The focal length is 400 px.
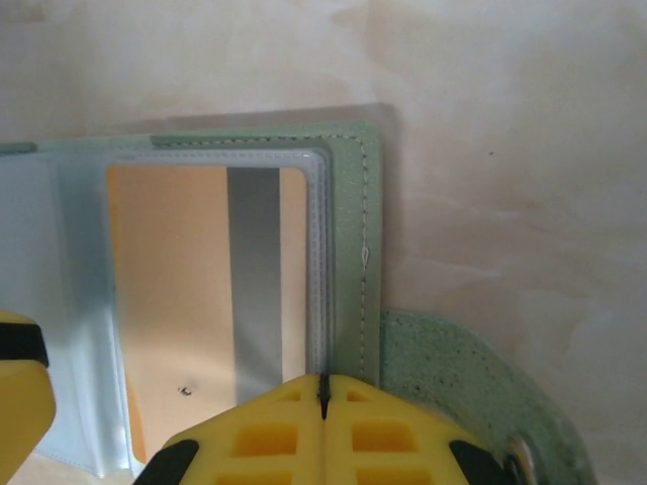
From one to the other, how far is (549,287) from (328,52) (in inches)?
2.67

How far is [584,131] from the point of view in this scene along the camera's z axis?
0.073 m

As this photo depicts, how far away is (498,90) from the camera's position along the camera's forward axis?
0.077 m

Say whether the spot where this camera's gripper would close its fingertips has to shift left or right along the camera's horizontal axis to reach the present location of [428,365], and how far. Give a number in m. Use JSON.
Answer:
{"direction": "right", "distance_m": 0.022}

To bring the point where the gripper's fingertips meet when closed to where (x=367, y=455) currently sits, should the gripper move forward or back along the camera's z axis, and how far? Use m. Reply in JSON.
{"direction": "back", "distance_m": 0.034}

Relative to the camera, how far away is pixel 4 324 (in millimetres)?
99

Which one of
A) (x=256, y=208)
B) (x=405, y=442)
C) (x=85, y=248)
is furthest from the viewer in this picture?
(x=85, y=248)

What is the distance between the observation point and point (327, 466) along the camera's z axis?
5.7cm

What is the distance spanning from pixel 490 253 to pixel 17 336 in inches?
4.59

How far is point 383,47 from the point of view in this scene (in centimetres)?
8.3

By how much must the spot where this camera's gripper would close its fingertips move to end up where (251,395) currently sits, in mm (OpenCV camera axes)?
(-18, 1, 4)

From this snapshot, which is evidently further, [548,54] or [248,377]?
[248,377]

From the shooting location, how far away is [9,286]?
126mm

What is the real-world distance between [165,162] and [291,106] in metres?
0.033

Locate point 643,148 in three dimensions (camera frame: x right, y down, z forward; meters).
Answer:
(0.057, -0.018, 0.070)

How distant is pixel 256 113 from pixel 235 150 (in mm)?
11

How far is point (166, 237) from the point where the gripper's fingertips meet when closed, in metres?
0.055

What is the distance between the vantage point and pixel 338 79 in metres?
0.087

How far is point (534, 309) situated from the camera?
0.081m

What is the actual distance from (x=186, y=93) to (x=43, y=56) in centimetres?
5.1

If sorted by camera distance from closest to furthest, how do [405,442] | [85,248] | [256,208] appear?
[405,442] < [256,208] < [85,248]

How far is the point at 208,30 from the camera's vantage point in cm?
9.6

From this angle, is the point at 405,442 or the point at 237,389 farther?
the point at 237,389

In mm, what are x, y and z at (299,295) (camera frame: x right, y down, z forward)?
(-5, 11, 90)

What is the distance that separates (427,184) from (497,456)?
0.061 metres

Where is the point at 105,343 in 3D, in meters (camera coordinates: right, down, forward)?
(-0.062, 0.028, 0.113)
